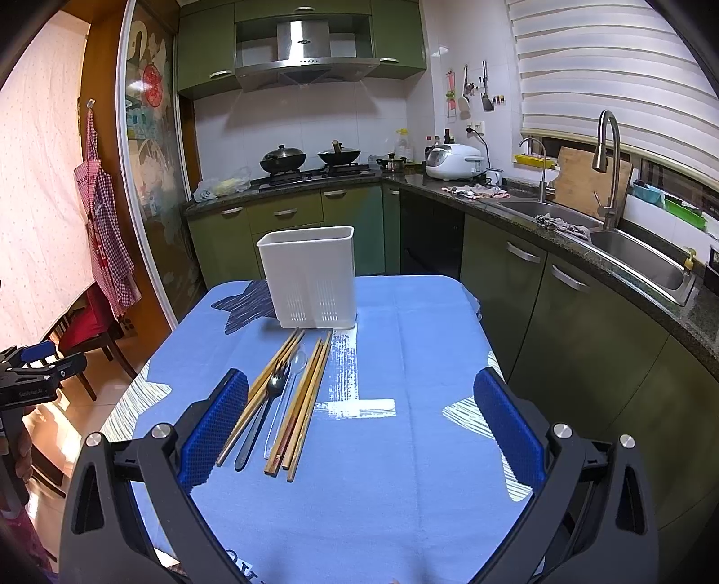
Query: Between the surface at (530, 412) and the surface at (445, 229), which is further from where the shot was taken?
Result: surface at (445, 229)
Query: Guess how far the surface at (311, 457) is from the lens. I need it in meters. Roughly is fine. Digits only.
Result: 0.26
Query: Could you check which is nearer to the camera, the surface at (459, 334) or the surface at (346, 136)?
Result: surface at (459, 334)
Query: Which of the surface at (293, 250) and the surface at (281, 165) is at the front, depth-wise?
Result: surface at (293, 250)
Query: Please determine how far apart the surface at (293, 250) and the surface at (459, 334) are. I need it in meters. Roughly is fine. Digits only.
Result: 0.29
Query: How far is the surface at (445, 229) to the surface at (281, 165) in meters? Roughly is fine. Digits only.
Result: 1.17
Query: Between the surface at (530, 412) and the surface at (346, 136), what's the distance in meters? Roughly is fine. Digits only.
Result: 2.32
